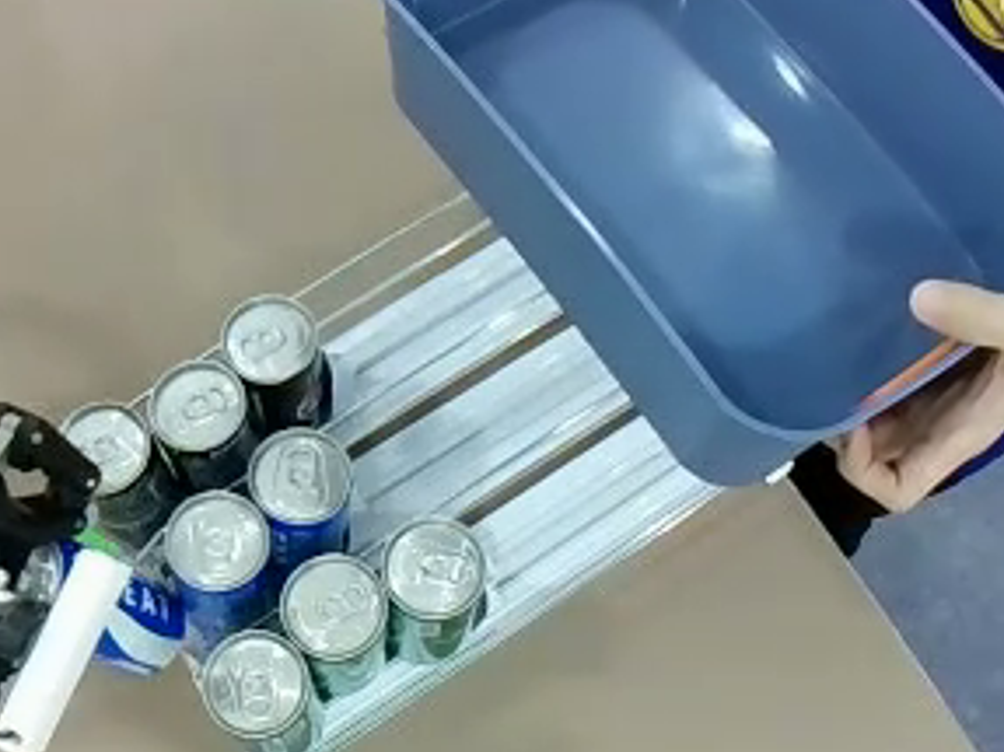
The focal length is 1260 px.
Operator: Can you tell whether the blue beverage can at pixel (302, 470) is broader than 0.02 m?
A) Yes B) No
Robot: A
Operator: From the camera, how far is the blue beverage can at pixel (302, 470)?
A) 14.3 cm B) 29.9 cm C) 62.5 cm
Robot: C
